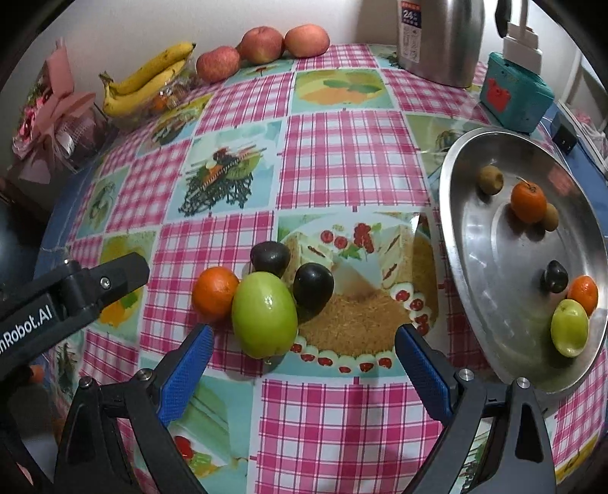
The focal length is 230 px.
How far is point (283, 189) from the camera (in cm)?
18.1
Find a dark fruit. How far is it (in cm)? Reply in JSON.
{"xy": [269, 256], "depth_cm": 14.3}
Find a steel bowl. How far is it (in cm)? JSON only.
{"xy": [499, 258], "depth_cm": 13.0}
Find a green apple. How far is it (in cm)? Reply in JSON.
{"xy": [265, 316], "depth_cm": 11.6}
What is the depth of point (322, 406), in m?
0.124
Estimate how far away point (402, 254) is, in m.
0.147
